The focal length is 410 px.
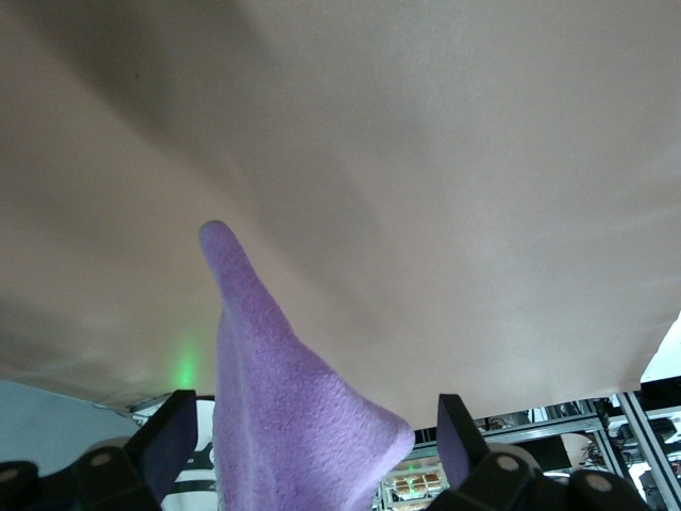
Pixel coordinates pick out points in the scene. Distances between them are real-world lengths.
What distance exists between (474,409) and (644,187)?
3.042 feet

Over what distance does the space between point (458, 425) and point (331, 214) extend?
34.1 cm

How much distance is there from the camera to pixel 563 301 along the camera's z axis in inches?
26.62

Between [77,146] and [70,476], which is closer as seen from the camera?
[70,476]

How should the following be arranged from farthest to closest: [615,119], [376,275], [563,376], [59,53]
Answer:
[563,376] → [376,275] → [615,119] → [59,53]

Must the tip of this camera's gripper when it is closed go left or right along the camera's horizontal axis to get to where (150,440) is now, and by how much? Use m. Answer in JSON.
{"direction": "left", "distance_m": 0.046}

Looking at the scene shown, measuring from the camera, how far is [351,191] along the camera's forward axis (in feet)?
1.383

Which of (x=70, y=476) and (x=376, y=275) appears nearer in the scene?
(x=70, y=476)

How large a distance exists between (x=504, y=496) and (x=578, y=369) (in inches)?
42.16

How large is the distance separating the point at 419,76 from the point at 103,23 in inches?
8.88

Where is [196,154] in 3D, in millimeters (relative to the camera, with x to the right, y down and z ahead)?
(-131, -93, 365)

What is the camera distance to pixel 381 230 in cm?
48.0

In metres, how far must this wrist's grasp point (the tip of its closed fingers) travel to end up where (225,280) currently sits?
0.075

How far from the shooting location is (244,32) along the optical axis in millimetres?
284

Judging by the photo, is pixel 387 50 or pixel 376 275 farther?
pixel 376 275

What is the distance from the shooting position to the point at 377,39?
0.975 ft

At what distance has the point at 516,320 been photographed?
2.375 feet

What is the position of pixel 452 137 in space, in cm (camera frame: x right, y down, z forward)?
(10.0, -11.2, 37.8)

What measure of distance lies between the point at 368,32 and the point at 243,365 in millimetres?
245

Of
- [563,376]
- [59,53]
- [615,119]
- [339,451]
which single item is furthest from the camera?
[563,376]

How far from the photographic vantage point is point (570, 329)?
77.9cm

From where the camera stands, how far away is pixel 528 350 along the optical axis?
85.1cm

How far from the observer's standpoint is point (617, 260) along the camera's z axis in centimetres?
58.4

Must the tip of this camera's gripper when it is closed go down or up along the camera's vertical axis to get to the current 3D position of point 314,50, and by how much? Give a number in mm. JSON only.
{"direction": "up", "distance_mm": 215}

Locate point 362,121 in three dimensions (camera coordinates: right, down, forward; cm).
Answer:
(1.6, -11.9, 35.5)

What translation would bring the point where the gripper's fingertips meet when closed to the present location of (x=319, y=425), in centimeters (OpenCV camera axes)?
(0.1, 0.3, -0.2)

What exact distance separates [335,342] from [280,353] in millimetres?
560
